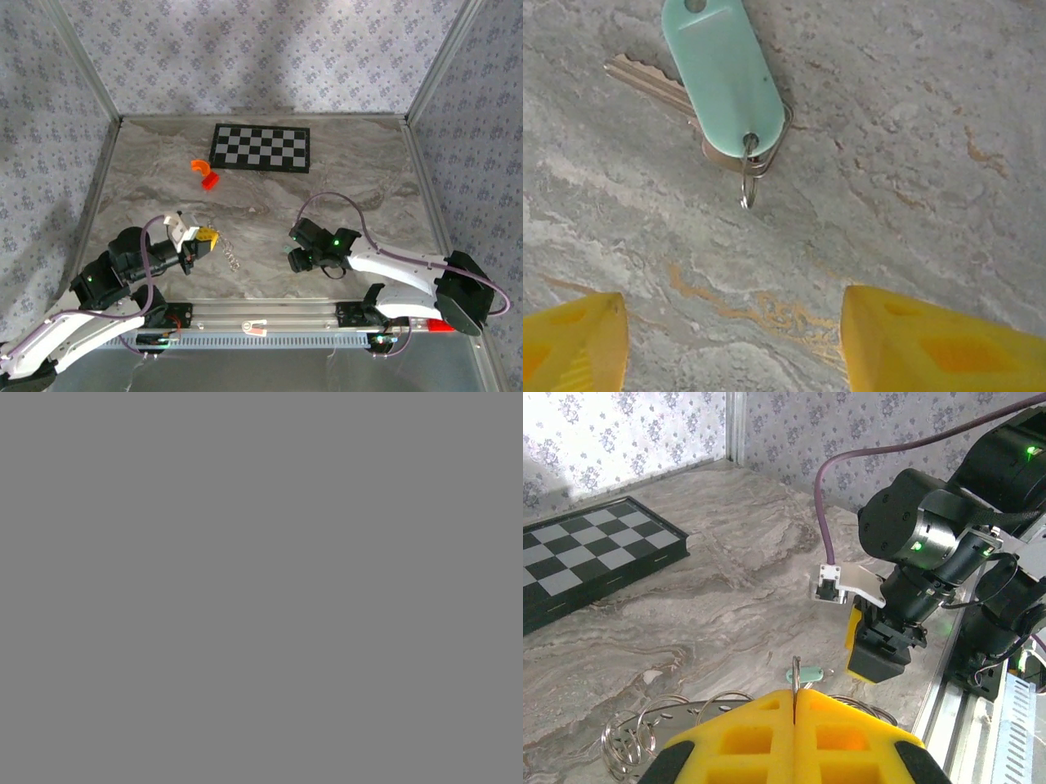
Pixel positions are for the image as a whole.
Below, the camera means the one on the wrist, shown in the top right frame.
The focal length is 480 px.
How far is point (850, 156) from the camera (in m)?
0.12
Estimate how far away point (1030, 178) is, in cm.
11.9
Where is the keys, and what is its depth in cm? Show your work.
Position in the image: (720, 71)
Edge pixels: (661, 22), (781, 140)
Apparent size = sqrt((781 - 661)^2 + (140 - 22)^2) = 168 px
Physical size ≈ 4.4 cm
Distance = focal length * physical size / apparent size = 480 * 4.4 / 168 = 12.6 cm
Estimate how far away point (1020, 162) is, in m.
0.12
